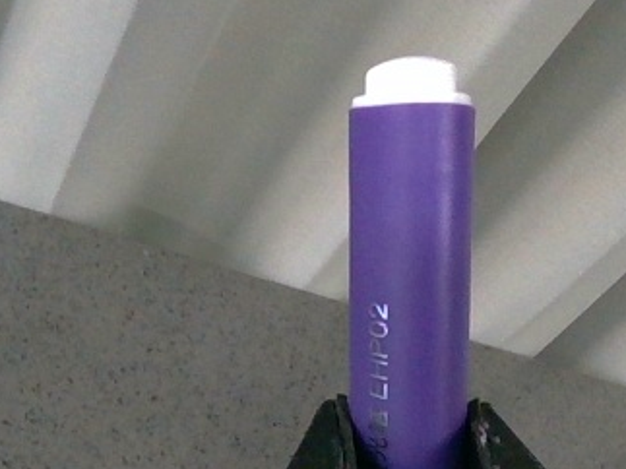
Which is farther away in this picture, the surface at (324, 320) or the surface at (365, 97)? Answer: the surface at (324, 320)
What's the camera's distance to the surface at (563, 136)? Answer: around 44.6 centimeters
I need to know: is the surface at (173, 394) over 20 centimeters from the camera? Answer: yes
